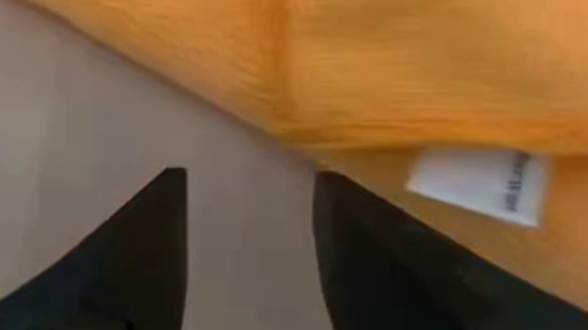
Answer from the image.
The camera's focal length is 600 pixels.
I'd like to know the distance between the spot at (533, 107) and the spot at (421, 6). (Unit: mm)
27 mm

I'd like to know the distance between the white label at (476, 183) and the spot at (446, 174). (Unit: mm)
6 mm

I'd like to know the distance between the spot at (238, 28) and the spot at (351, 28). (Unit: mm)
23 mm

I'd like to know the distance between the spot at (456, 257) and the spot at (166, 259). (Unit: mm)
36 mm

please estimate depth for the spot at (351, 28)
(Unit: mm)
118 mm

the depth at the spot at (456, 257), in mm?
79 mm

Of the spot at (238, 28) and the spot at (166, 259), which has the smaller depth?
The spot at (166, 259)

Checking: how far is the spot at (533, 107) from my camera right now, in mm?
117 mm

